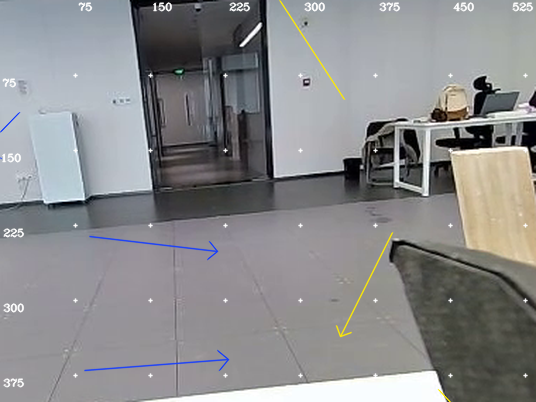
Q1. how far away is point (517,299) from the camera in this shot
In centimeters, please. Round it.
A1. 6 centimetres

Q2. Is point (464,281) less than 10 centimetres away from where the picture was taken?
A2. yes

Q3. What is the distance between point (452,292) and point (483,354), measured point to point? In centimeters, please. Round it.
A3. 1 centimetre

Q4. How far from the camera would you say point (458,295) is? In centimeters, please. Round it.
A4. 8 centimetres

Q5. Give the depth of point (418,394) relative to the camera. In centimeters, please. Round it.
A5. 42 centimetres

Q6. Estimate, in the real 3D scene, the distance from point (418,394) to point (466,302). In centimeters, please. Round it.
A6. 41 centimetres

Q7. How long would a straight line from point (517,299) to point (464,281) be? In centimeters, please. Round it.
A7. 1 centimetre

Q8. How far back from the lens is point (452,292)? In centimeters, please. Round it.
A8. 8 centimetres

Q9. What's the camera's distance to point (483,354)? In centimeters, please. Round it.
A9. 7 centimetres

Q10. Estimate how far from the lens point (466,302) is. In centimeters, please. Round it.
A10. 7 centimetres

